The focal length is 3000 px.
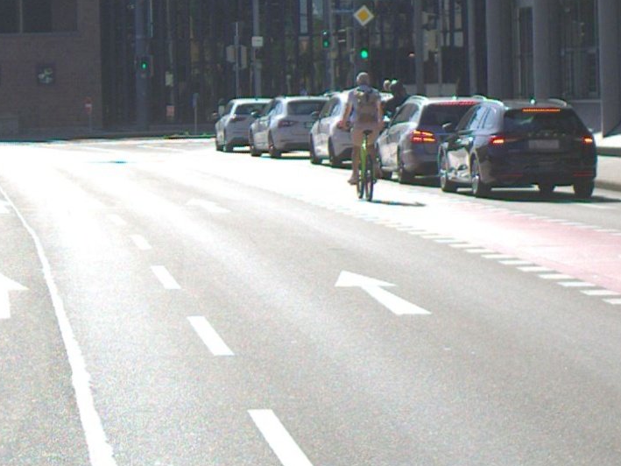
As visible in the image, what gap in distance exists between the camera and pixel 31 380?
16.0 metres

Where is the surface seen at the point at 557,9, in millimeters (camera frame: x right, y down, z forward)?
(5804, -5231, 70990)

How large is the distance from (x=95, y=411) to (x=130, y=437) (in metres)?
1.14

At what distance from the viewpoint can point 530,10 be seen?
72.0 metres

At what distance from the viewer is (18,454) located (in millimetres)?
12911

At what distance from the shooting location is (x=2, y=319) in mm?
19964

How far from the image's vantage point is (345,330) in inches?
755

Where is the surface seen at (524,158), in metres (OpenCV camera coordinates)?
(3.10, -1.07, 43.99)

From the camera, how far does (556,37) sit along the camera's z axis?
71084 millimetres

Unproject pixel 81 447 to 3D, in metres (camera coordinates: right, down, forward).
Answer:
(-1.00, 0.93, 13.18)

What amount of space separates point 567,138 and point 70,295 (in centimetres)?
2225

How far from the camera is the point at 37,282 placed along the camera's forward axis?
936 inches

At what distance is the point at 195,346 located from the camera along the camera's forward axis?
59.7ft

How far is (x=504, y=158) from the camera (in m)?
45.0
